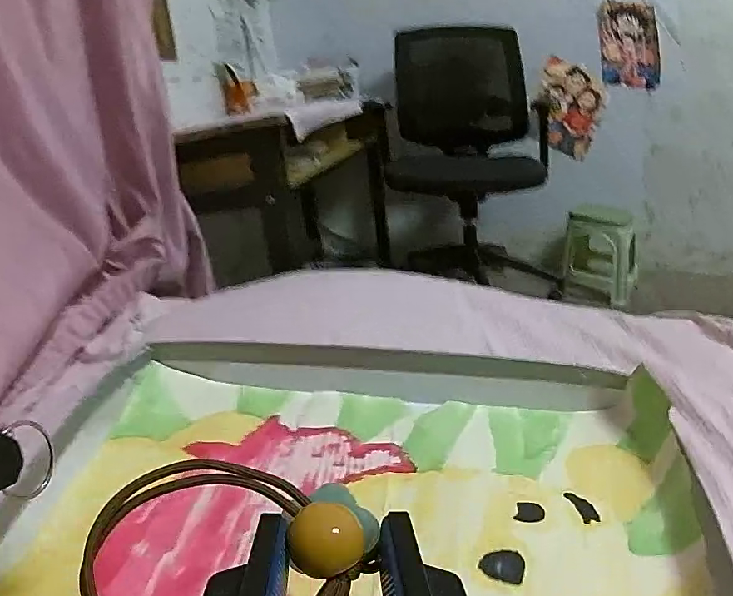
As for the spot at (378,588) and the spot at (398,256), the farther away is the spot at (398,256).
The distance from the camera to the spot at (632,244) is 1.7 meters.
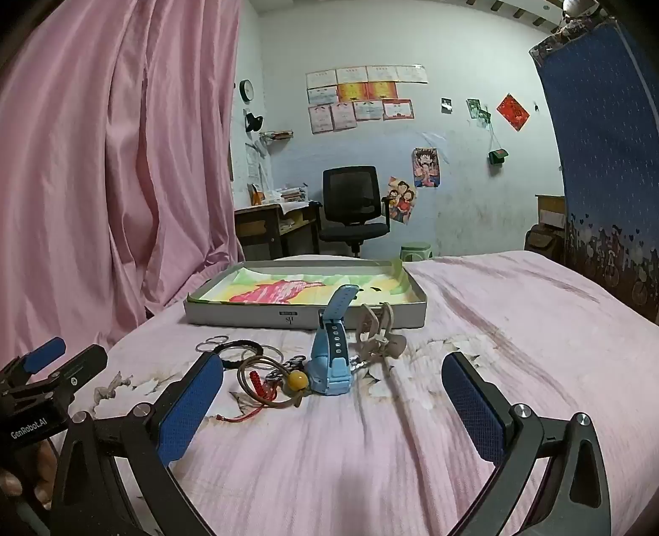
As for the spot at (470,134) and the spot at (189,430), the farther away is the spot at (470,134).
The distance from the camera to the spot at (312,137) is 2.1 meters.
